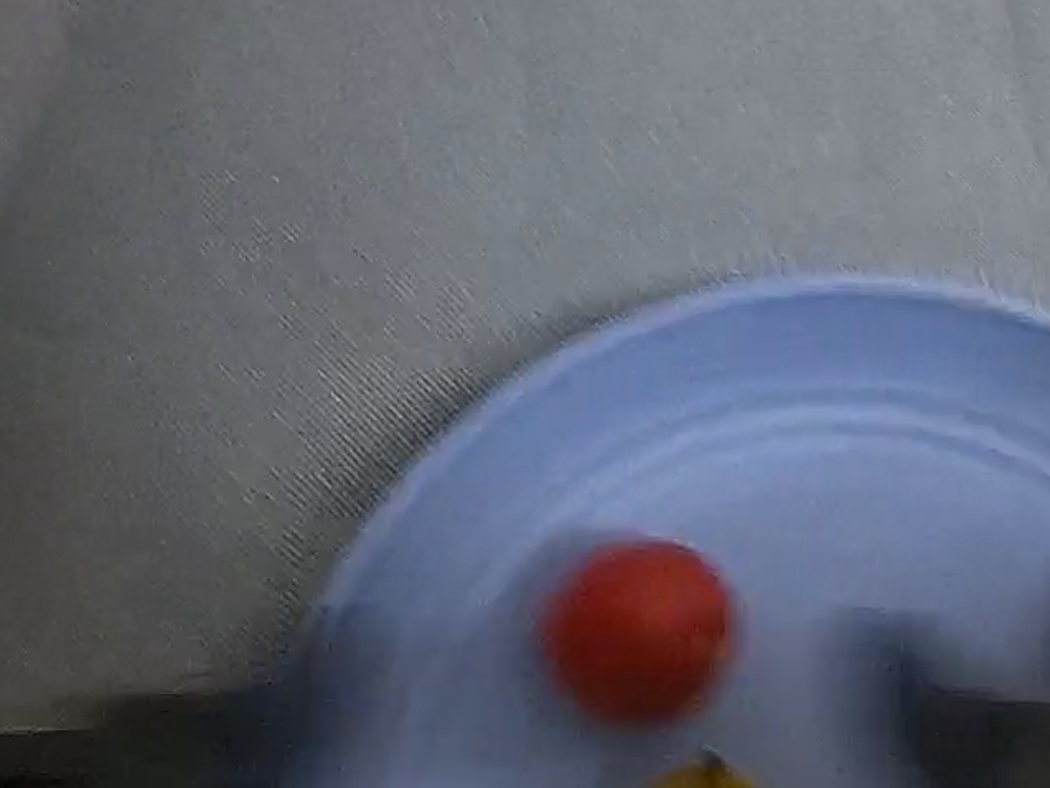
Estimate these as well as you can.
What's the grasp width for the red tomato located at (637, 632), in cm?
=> About 3.0 centimeters.
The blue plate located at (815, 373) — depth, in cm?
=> About 21.2 centimeters.
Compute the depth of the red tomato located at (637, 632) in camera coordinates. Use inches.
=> About 7.2 inches.
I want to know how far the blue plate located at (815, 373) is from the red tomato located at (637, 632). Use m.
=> About 0.057 meters.
